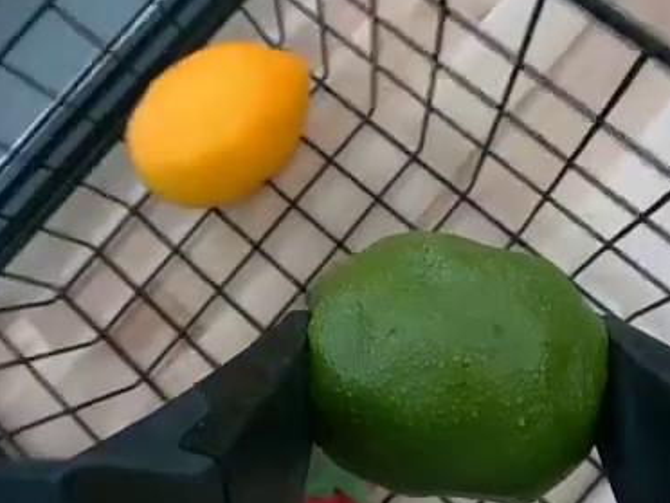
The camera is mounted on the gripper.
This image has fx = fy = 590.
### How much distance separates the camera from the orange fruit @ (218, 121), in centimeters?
21.6

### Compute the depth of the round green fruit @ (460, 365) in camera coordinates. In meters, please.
0.083

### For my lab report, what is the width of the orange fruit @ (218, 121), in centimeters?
6.2

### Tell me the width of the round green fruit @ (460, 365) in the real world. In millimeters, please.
46

